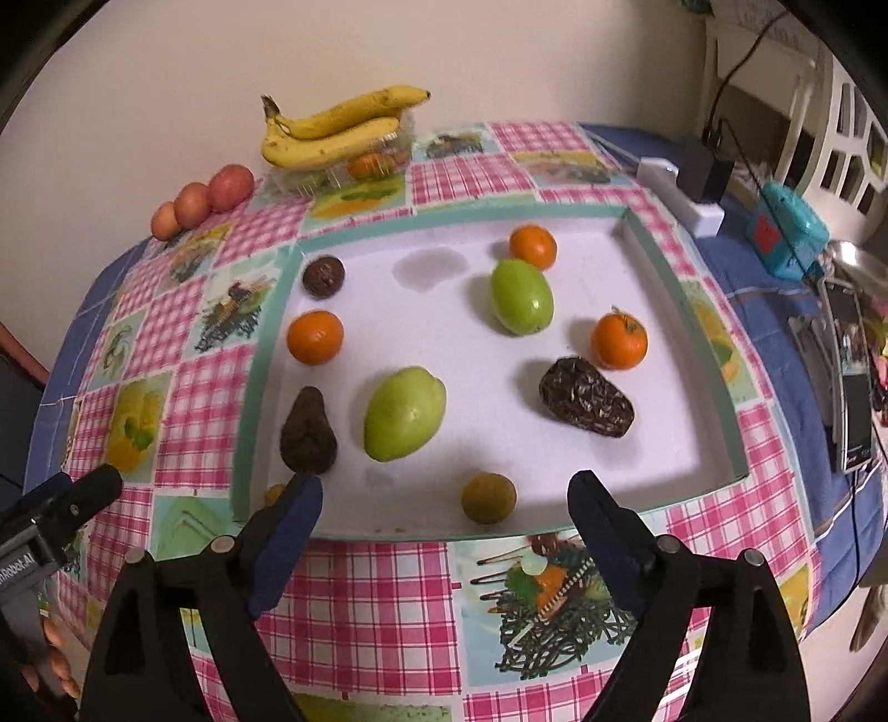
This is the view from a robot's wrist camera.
What is the direct line distance between the charger seen at [682, 182] and the dark avocado seen at [308, 433]? 40.2 cm
Tell me the width of the small brownish round fruit seen at [488, 497] in the real world. 2.7 cm
I want to know how far the small brownish round fruit seen at [488, 497] is from the camera. 15.5 cm
Give me the direct distance from the small brownish round fruit seen at [488, 497] to the wrinkled dark fruit seen at [586, 397]. 6.9 cm
Can you tell me whether the dark avocado seen at [308, 433] or the charger seen at [682, 182] is closer to the camera? the dark avocado
How far away does the wrinkled dark fruit seen at [586, 397] sit from the point where this was shot? 16.0 cm
